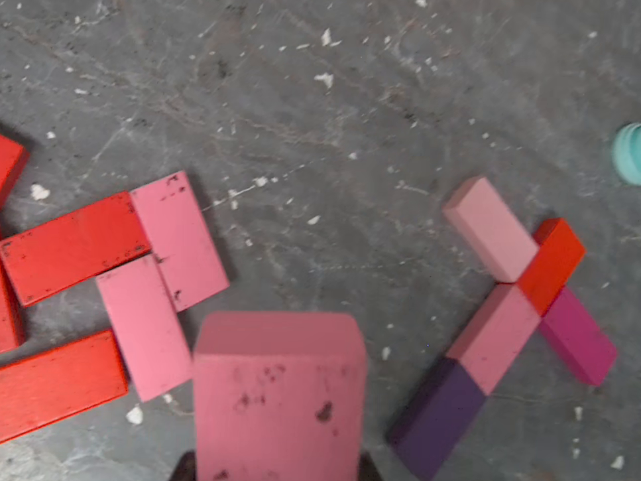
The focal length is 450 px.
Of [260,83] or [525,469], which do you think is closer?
[260,83]

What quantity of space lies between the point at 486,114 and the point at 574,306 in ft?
0.43

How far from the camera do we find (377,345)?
27.0 cm

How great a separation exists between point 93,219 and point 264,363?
0.17 m

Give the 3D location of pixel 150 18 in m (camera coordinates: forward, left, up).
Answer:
(0.231, 0.093, 0.113)

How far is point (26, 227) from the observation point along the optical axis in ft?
0.67

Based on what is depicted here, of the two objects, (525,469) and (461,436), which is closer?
(461,436)

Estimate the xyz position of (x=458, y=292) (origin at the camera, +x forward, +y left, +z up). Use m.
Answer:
(0.294, -0.085, -0.030)

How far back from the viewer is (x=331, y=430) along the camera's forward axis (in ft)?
0.24

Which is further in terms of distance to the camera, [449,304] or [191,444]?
[449,304]

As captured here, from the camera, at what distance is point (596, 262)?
34.2 centimetres

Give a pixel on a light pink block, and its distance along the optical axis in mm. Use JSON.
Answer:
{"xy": [490, 228], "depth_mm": 288}

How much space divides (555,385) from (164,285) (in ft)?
0.87

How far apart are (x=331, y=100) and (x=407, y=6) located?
0.279 feet

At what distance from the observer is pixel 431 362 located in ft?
0.93

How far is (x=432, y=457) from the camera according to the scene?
0.26 metres

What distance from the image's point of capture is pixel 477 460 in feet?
0.96

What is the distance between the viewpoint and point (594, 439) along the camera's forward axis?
0.33 metres
